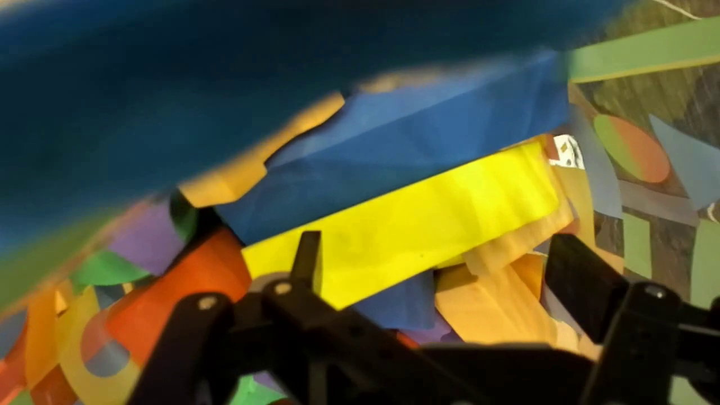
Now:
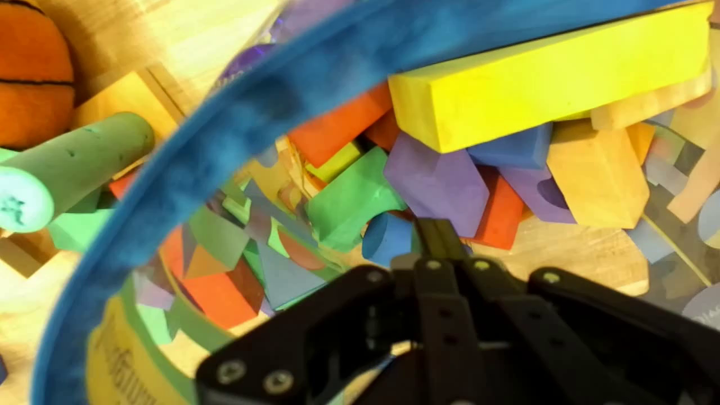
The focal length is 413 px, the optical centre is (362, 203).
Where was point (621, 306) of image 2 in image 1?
on the gripper
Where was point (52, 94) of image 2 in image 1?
out of view
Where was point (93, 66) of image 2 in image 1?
out of view
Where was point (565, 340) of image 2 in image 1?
on the gripper
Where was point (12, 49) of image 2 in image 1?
out of view
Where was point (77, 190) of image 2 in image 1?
out of view
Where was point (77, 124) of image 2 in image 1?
out of view
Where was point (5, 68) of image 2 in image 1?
out of view
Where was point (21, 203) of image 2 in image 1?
out of view
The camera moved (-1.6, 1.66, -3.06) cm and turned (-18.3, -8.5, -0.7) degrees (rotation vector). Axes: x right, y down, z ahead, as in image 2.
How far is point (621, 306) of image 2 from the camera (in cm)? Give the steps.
Same point in image 1: it moves with the camera, so can't triangulate
Estimated depth ≈ 10.6 cm
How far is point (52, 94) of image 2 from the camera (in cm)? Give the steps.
Same point in image 1: out of view, so can't triangulate
Estimated depth ≈ 28.7 cm
